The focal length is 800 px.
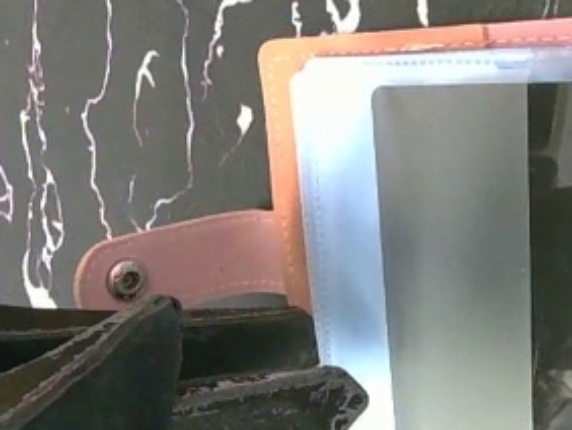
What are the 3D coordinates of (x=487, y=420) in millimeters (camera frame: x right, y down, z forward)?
(40, 41, 155)

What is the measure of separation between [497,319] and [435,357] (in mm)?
19

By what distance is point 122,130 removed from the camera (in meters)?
0.238

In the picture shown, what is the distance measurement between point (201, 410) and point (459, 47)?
0.288 ft

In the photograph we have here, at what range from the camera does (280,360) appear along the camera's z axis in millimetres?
189

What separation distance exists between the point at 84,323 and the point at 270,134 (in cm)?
6.2

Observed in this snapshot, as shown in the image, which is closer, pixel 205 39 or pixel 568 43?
pixel 568 43

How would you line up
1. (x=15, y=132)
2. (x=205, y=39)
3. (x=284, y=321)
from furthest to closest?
(x=15, y=132), (x=205, y=39), (x=284, y=321)

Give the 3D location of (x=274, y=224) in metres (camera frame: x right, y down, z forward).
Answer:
(-0.002, 0.002, 0.200)

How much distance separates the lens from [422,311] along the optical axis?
6.33 inches

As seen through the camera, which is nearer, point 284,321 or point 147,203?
point 284,321

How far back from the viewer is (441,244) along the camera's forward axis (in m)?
0.154

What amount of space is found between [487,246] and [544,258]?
12 millimetres

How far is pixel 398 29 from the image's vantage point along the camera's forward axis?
0.168m

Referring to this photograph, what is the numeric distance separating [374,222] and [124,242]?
0.061m

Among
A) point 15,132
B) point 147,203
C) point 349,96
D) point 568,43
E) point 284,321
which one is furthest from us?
point 15,132

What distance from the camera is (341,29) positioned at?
0.586 ft

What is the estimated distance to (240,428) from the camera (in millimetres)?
159

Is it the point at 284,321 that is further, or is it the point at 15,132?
the point at 15,132

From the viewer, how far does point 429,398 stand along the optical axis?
16.5 centimetres

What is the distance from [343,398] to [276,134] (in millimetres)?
67

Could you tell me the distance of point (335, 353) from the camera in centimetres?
18.3

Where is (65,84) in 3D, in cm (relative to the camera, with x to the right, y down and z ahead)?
(-6.6, -4.0, 25.2)
